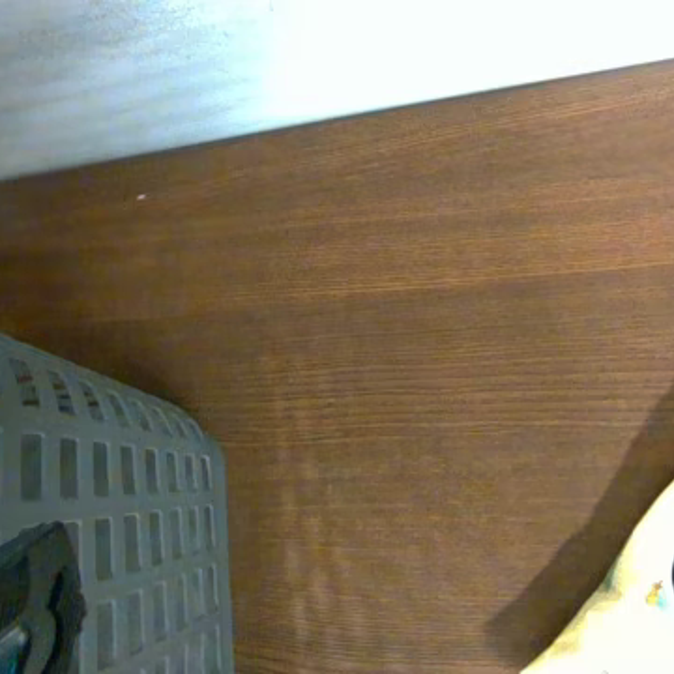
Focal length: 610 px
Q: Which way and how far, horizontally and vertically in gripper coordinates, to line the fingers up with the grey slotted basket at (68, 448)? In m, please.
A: 0.150 to the left, then 0.104 down
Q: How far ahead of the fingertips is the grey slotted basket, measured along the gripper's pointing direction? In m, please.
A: 0.168
